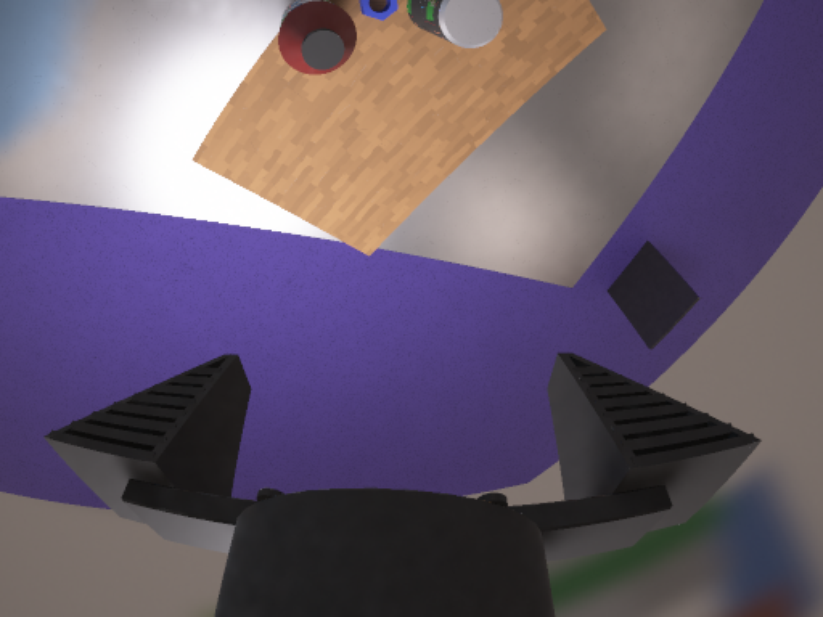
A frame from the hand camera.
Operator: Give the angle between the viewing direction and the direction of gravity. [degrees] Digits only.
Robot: 49
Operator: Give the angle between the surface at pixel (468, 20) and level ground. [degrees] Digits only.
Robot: 0
